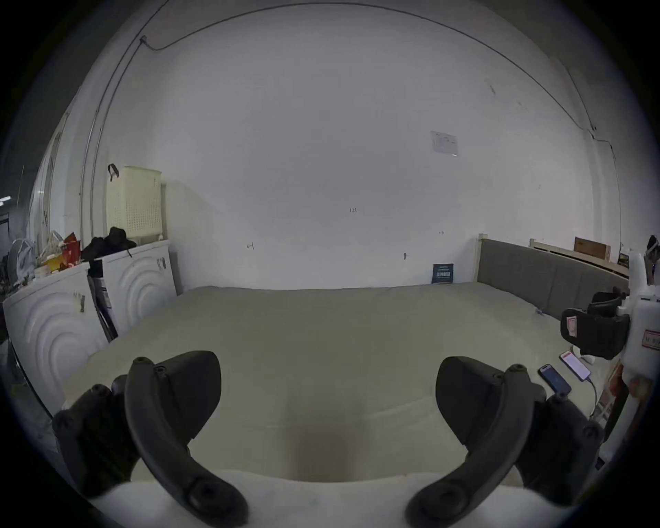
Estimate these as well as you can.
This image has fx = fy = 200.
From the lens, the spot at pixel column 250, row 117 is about 37.4in away.
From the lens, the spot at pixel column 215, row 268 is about 46.4in away.
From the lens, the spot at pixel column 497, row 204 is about 44.0in away.
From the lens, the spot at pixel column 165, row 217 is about 42.4in away.
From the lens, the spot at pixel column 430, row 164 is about 41.9in away.
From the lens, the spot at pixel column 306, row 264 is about 46.7in away.
